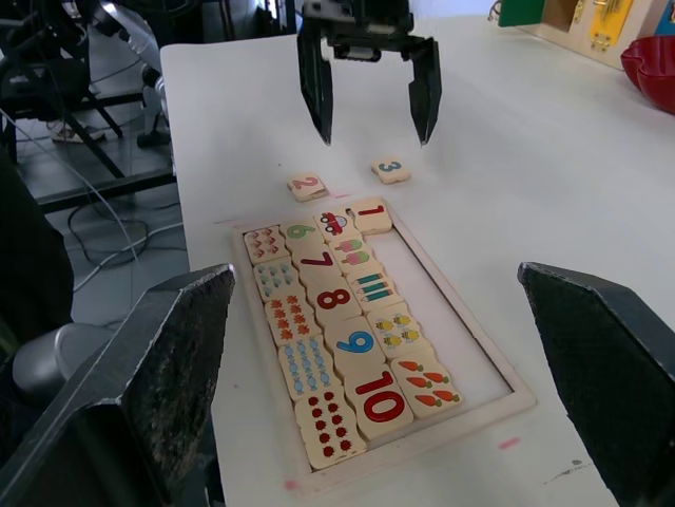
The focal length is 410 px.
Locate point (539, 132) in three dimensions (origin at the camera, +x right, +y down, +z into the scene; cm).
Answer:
(21.5, -12.3, 42.6)

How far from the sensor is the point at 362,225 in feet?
1.047

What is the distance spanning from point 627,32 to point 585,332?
2.099ft

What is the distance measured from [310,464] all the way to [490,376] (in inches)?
4.23

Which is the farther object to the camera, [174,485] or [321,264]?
[321,264]

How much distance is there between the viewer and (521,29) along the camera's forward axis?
2.274ft

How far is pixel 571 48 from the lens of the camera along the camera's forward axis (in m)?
0.613

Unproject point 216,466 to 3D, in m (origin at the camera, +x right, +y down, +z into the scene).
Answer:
(-0.058, 0.105, 0.198)

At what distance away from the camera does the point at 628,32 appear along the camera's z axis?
0.528 metres

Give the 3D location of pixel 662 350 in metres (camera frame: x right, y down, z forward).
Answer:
(0.050, 0.015, 0.061)

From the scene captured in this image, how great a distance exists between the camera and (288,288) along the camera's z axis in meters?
0.274

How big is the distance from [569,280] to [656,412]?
1.10 inches

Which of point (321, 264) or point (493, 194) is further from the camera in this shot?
point (493, 194)

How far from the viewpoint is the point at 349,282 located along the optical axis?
27.6 cm

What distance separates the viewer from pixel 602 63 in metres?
0.571

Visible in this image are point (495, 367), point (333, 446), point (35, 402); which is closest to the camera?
point (333, 446)

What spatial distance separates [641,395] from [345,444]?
15.9 cm

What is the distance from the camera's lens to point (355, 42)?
11.41 inches

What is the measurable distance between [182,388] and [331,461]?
0.147 meters

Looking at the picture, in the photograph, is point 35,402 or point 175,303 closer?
point 175,303

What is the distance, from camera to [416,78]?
32.0cm

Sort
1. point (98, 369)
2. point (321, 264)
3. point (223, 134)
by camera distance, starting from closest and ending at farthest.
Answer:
point (98, 369) → point (321, 264) → point (223, 134)

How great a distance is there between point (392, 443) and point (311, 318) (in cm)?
8.7
